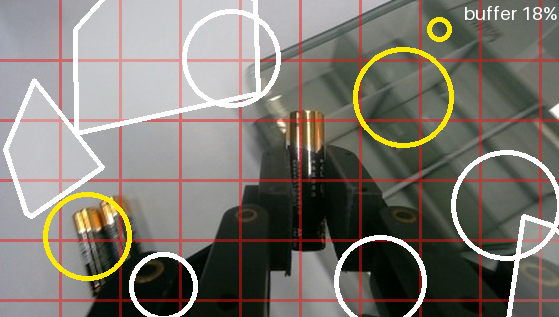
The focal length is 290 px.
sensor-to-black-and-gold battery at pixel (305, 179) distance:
9.2 cm
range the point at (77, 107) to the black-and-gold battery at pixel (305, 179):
19.1 cm
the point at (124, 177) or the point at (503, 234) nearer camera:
the point at (503, 234)
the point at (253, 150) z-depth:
18.9 cm
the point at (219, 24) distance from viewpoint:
22.5 cm
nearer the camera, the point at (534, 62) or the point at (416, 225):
the point at (416, 225)
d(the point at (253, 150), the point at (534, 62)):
21.3 cm
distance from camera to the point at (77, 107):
20.1 cm
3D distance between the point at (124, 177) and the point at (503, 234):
21.0 cm
